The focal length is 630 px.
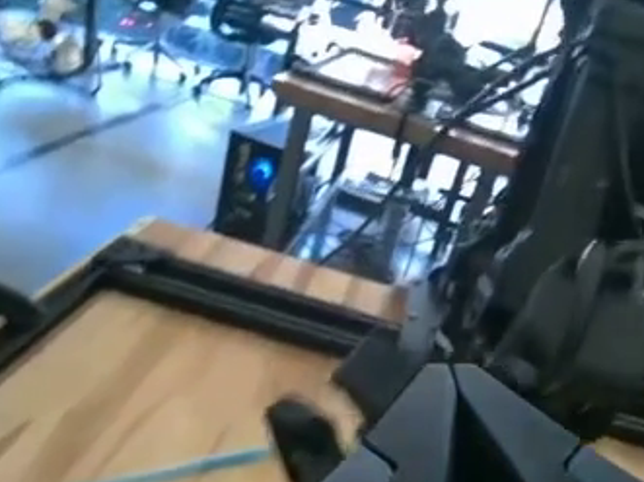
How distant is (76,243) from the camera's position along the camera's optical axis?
2568 mm

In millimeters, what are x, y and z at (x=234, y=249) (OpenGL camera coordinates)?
(-106, -13, -804)

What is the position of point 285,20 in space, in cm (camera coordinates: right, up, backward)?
(-22.1, 142.5, -426.3)

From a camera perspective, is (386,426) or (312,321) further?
(312,321)

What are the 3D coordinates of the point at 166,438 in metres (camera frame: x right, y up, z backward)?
(-0.119, -0.153, -0.493)

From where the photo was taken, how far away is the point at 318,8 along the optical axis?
13.739 feet

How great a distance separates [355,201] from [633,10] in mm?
2544

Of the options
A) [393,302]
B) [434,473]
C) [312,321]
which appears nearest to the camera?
[434,473]

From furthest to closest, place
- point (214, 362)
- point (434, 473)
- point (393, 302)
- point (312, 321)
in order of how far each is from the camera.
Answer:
point (393, 302) > point (312, 321) > point (214, 362) > point (434, 473)

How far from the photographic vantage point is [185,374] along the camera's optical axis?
1.875 ft

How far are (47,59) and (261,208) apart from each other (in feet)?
8.05

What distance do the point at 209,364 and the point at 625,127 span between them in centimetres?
40.6

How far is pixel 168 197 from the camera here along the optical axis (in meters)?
3.16

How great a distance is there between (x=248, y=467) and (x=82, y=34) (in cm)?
445.1

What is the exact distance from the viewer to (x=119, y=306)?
25.45 inches

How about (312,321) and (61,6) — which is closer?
(312,321)

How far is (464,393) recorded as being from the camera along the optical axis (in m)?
0.09

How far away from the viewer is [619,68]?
1.224ft

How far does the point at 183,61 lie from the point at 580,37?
15.270ft

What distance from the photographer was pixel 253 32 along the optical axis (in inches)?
172.24

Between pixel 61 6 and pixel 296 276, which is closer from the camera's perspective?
pixel 296 276

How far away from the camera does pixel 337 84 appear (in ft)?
6.61

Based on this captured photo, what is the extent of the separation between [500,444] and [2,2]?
16.481ft
